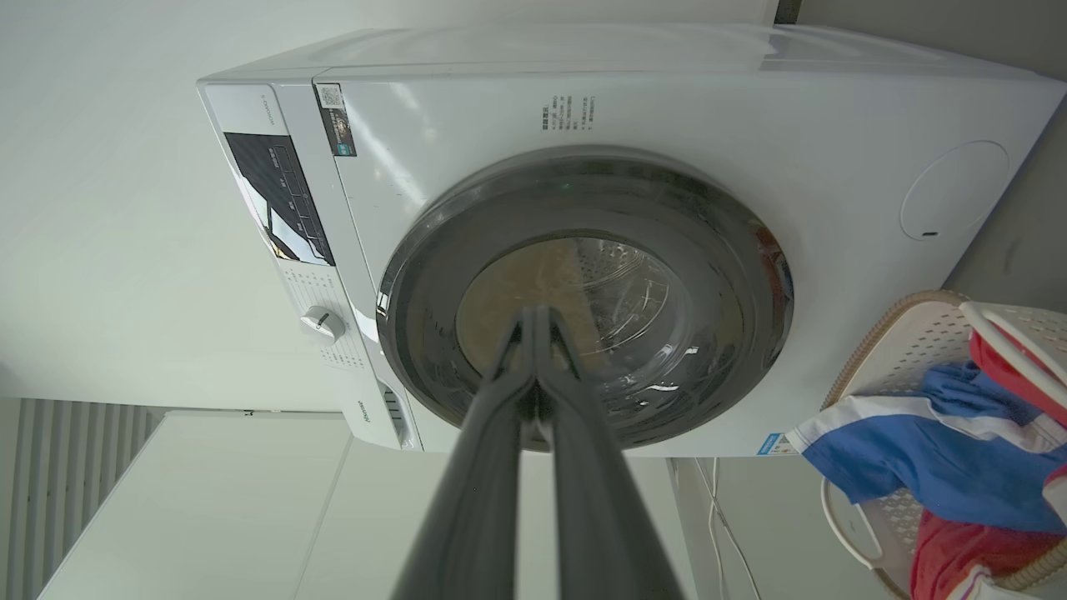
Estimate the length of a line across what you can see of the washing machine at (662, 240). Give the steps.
Real span ≈ 81.6 cm
Edges: (263, 240), (970, 240)
Span in pixels = 970 − 263 = 707 px
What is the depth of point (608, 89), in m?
0.35
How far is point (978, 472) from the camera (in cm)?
37.5
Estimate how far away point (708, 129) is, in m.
0.37
